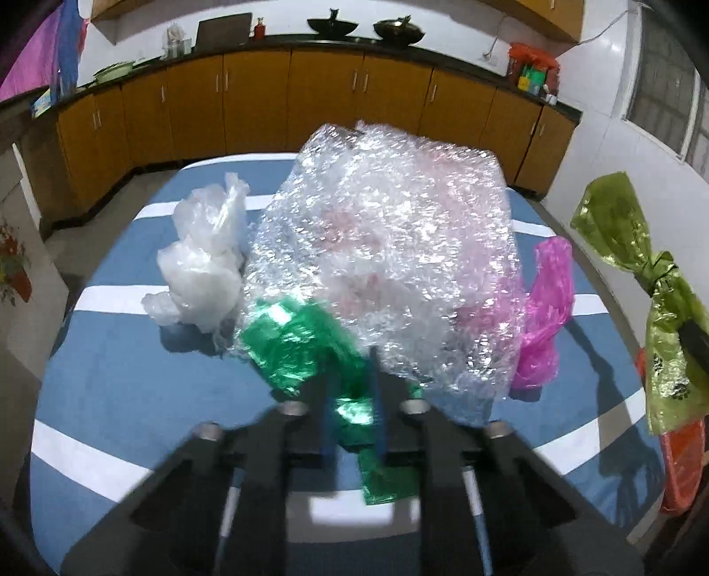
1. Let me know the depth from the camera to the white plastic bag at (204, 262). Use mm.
127 millimetres
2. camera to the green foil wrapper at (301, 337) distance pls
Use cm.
11.2 centimetres
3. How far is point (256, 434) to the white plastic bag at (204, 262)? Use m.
0.098 metres
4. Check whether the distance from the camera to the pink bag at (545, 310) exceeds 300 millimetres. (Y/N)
N
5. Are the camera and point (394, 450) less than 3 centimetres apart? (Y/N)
N
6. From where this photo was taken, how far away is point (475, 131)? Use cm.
134.1 centimetres
